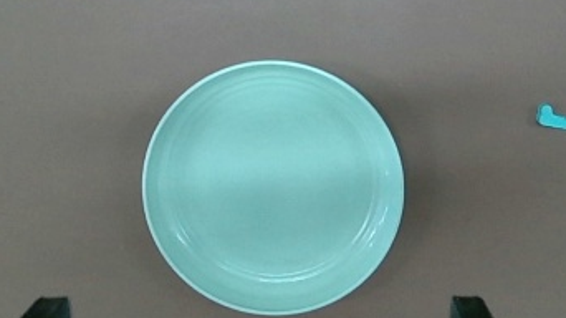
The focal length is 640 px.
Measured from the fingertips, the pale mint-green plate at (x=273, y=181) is 0.339 metres away.
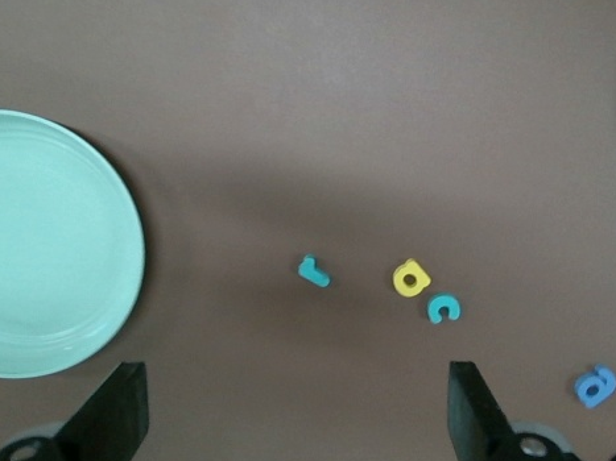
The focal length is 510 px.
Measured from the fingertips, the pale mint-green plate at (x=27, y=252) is 0.312 metres away.
